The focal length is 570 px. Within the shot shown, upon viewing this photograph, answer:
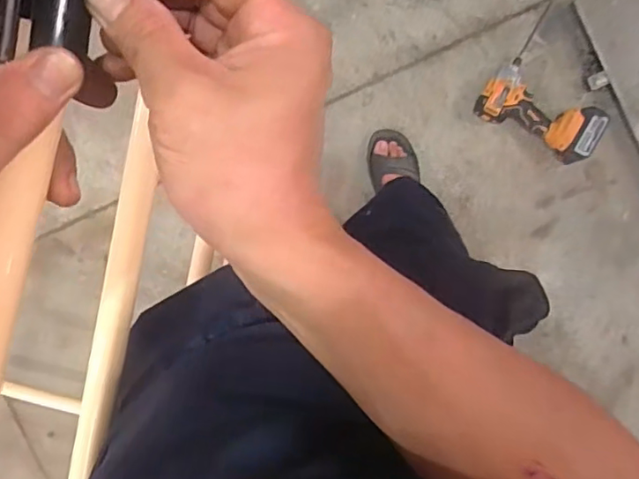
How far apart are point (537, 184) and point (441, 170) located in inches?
8.96

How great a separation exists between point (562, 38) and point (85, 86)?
4.434ft

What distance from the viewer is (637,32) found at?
1.321 meters

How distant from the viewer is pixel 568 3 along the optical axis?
4.437ft

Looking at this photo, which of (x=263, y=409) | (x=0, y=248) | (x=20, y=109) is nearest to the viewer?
(x=20, y=109)

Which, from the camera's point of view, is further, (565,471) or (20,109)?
(565,471)

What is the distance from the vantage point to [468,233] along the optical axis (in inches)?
53.04

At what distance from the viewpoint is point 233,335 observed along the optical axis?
0.458 meters

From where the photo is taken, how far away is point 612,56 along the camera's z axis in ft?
4.364

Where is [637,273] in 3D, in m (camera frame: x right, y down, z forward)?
(0.742, 0.079, 1.355)

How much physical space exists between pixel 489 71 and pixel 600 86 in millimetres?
268

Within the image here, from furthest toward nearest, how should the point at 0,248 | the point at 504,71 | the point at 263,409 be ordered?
the point at 504,71 > the point at 263,409 > the point at 0,248

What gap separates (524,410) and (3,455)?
4.765ft

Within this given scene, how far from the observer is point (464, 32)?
4.364 feet

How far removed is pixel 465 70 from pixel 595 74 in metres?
0.305

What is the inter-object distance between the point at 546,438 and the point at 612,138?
1.361 m

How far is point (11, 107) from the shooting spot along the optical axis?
19.9 centimetres

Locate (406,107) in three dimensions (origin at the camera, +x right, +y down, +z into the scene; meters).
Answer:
(0.203, -0.308, 1.321)

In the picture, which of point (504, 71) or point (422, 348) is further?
point (504, 71)

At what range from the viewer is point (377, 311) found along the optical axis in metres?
0.233

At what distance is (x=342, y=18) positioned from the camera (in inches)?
52.11

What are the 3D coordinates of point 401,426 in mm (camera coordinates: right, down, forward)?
(36, 81, 254)
